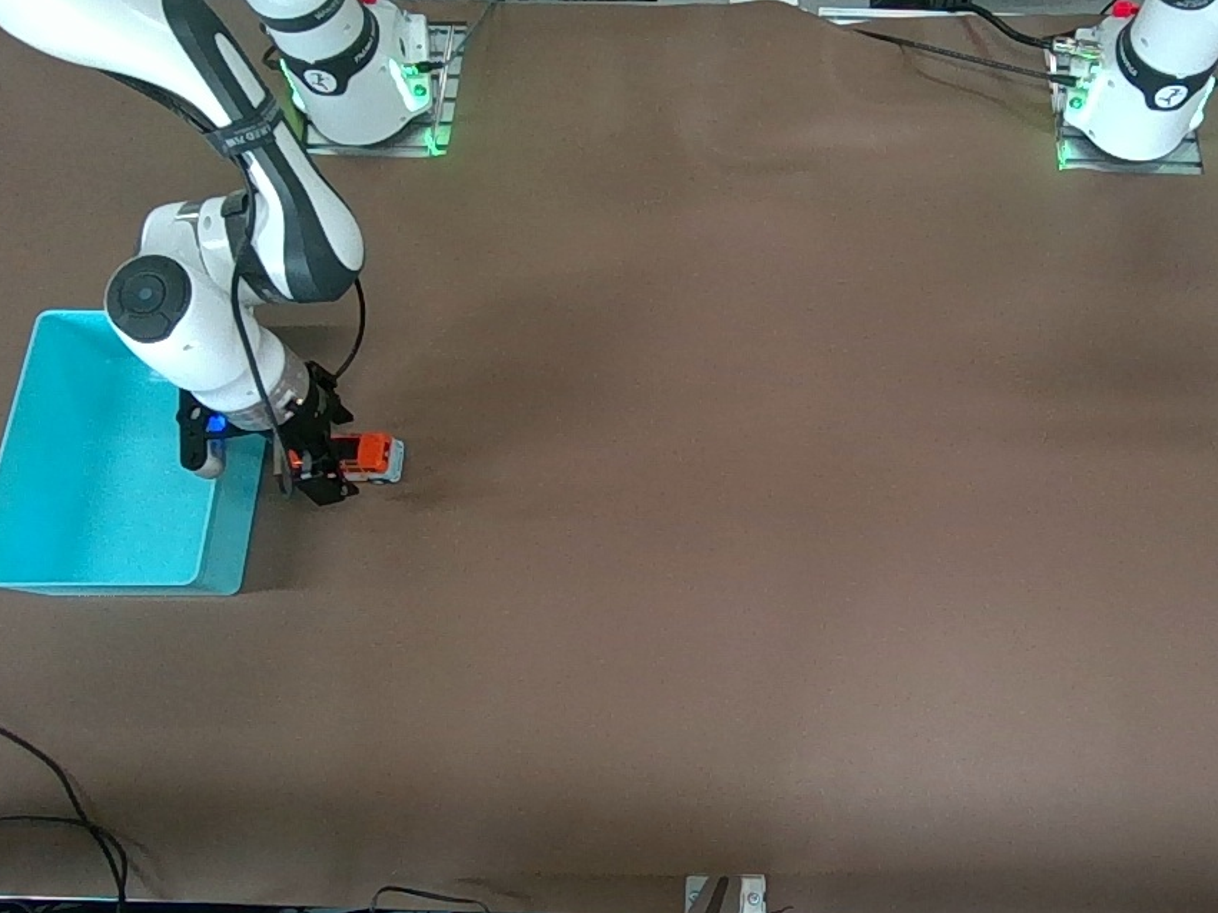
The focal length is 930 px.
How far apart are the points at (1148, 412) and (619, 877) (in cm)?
80.9
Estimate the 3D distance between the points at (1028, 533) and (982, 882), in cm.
38.2
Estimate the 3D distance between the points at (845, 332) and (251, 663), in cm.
78.7
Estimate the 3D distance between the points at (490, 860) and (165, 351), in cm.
58.3
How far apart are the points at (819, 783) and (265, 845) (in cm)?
58.4
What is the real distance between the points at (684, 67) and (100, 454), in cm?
88.9
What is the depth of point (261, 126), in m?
0.737
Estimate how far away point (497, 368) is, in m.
1.150
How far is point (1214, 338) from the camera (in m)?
1.163
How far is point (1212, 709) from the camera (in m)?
1.025
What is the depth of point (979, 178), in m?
1.234
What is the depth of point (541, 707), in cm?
102.2
